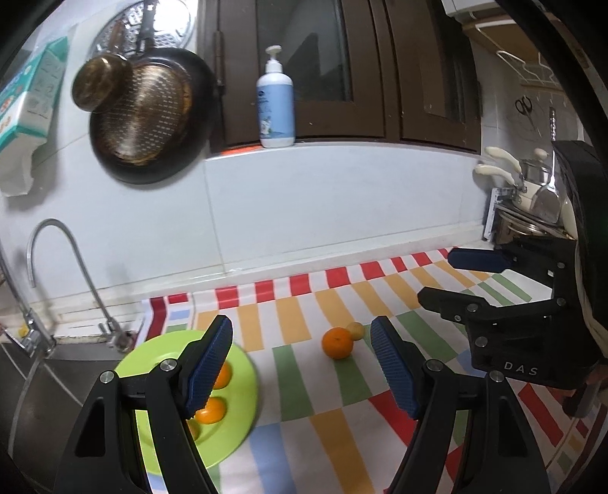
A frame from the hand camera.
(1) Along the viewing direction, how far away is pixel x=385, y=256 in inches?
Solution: 18.6 in
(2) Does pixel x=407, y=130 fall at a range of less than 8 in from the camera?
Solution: No
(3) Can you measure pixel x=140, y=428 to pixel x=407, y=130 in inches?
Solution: 28.2 in
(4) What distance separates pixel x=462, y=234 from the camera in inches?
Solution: 20.6 in
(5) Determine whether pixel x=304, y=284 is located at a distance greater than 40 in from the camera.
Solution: No
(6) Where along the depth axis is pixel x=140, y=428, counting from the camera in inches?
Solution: 6.7 in
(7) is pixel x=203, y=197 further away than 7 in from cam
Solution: Yes
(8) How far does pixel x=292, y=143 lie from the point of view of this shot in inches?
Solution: 14.5 in
